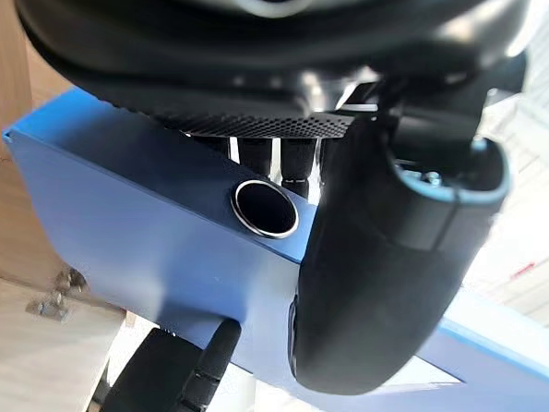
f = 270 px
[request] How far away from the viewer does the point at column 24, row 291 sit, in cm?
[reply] 45.9 cm
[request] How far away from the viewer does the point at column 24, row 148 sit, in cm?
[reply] 9.4 cm
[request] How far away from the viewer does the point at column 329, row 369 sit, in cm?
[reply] 7.4 cm
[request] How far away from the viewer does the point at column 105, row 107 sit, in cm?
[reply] 9.6 cm
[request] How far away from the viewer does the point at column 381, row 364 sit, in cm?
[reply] 6.9 cm
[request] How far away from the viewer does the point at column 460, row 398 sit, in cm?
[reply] 14.7 cm
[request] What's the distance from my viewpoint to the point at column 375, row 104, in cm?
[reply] 6.4 cm
